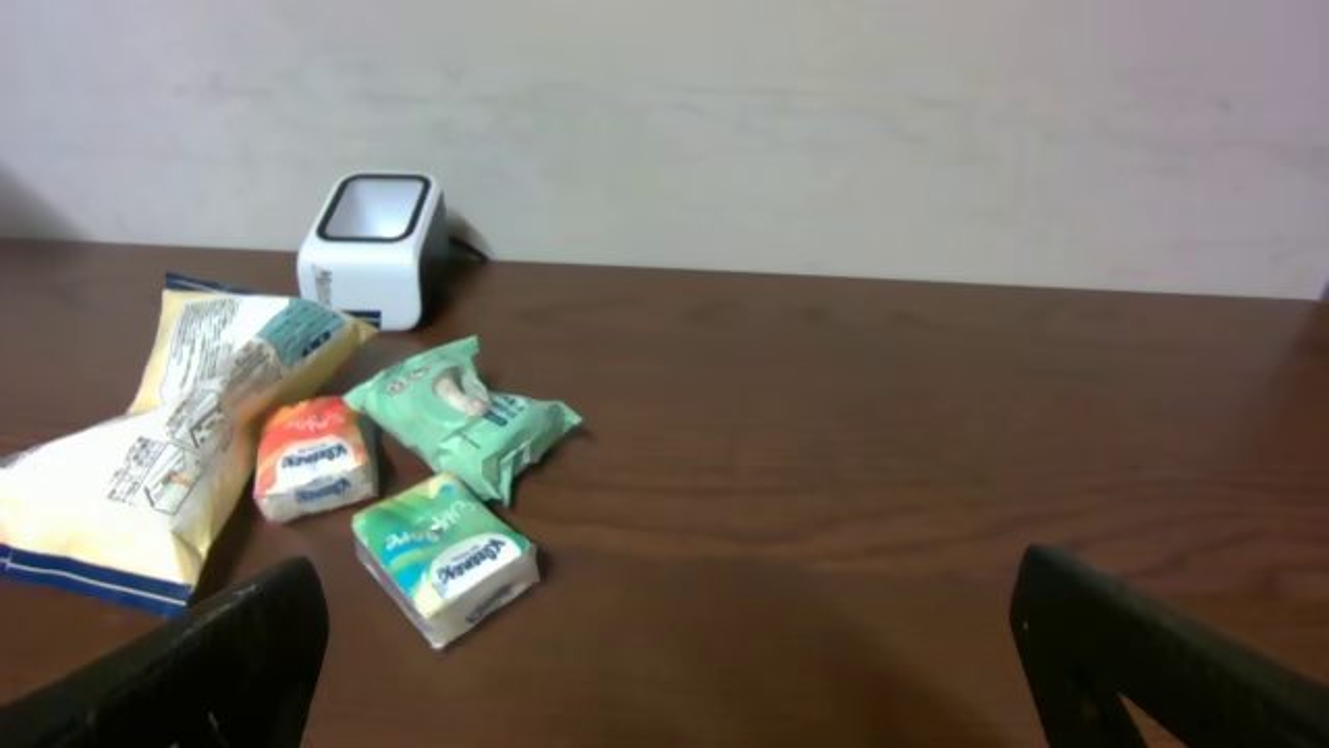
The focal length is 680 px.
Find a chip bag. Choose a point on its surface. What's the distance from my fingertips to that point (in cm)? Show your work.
Where the fingertips would meet: at (657, 618), depth ~ 9.5 cm
Chip bag: at (117, 497), depth ~ 28.1 cm
Ahead = object depth - fingertip depth = 28.1 - 9.5 = 18.6 cm
Right of the fingertips ~ -22.8 cm
Down from the fingertips ~ 1.8 cm
Straight-line distance = sqrt(ahead**2 + right**2 + down**2) = sqrt(18.6**2 + (-22.8)**2 + 1.8**2) = 29.5 cm
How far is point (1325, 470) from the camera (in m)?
0.38
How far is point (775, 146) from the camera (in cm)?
54.9
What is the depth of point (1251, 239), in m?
0.56
